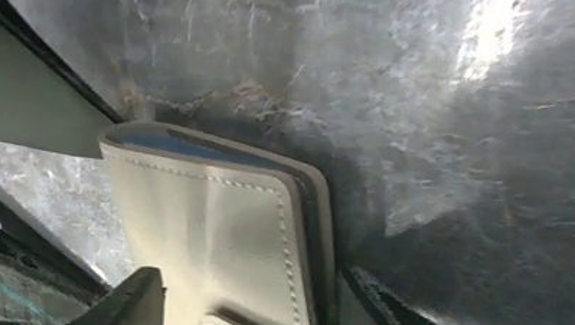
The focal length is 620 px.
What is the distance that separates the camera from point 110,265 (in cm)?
24.7

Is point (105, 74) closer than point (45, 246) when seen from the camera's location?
Yes

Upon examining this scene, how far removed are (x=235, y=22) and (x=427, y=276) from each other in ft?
0.236

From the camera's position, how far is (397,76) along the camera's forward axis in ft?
0.397

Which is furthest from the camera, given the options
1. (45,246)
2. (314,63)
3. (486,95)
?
(45,246)

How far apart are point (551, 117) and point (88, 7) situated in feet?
0.446

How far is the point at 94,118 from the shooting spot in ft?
0.606

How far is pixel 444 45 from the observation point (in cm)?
11.2

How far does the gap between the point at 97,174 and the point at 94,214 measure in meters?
0.024

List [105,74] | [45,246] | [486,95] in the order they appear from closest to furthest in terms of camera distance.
[486,95] → [105,74] → [45,246]

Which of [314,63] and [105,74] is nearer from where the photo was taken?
[314,63]

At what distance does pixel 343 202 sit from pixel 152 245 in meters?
0.060

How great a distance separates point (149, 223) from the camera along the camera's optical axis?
0.169 metres

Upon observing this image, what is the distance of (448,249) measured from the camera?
0.128 meters

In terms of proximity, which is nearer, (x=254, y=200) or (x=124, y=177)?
(x=254, y=200)

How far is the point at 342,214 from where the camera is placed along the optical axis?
14.5cm

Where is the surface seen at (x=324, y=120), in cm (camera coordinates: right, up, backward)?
(0.8, 0.9, -13.8)

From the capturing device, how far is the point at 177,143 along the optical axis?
6.29 inches

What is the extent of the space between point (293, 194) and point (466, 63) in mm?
43

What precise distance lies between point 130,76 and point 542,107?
0.120 meters

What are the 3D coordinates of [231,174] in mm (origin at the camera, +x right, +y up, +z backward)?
(-13, -3, -139)

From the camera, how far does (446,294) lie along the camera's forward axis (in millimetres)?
133

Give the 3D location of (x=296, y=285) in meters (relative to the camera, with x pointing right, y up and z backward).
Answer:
(0.002, -0.028, -0.138)
